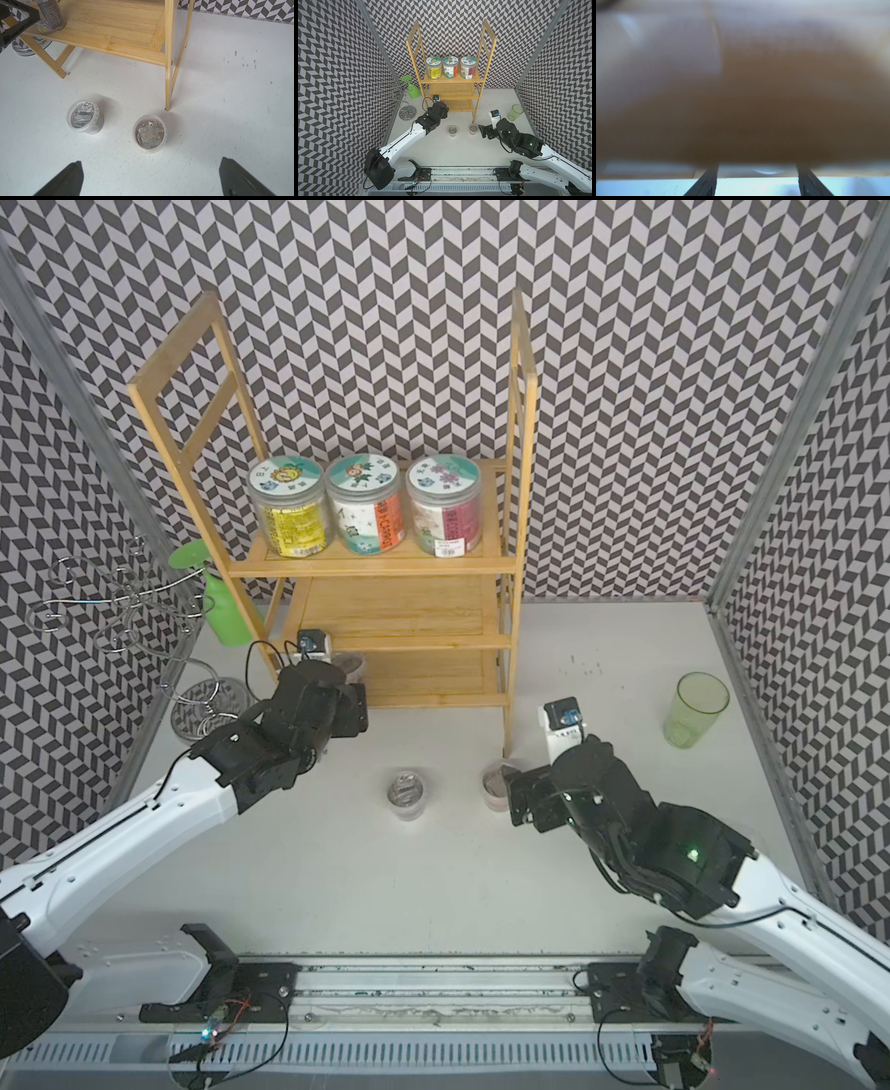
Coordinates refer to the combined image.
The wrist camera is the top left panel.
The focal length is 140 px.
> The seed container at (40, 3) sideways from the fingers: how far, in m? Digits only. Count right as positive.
-0.177
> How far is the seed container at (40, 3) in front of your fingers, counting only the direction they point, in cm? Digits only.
21.4
